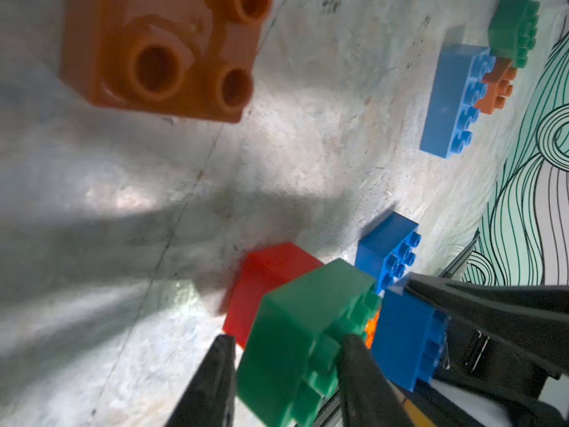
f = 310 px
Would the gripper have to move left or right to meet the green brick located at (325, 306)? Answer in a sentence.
With respect to the fingers, the green brick located at (325, 306) is located on the right.
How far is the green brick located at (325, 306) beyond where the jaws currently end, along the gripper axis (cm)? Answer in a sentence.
The axial distance from the jaws to the green brick located at (325, 306) is 0.8 cm.
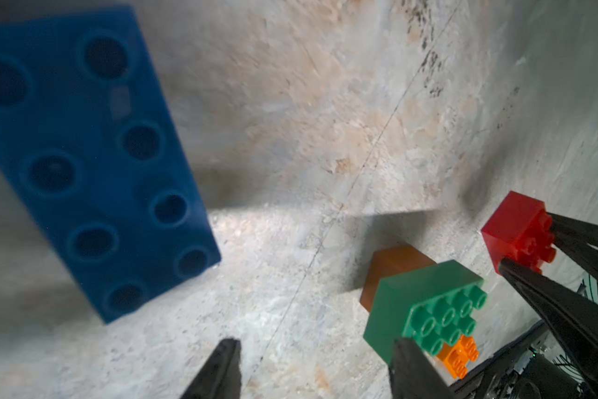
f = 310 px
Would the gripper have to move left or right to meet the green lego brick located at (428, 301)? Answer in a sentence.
With respect to the fingers, the green lego brick located at (428, 301) is located on the right.
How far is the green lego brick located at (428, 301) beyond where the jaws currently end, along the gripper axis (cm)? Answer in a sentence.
The axial distance from the jaws to the green lego brick located at (428, 301) is 3.6 cm.
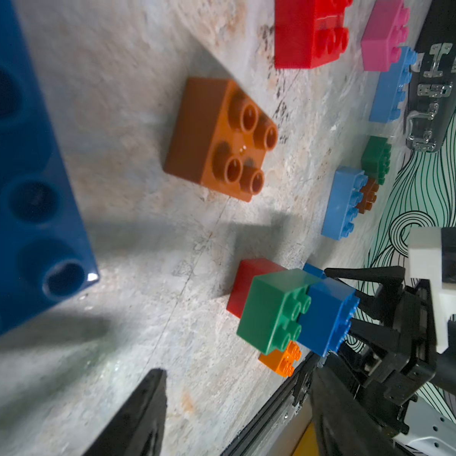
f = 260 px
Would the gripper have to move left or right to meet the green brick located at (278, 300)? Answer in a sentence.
With respect to the fingers, the green brick located at (278, 300) is located on the right.
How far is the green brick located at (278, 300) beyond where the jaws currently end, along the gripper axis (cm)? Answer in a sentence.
The axial distance from the jaws to the green brick located at (278, 300) is 3.6 cm.
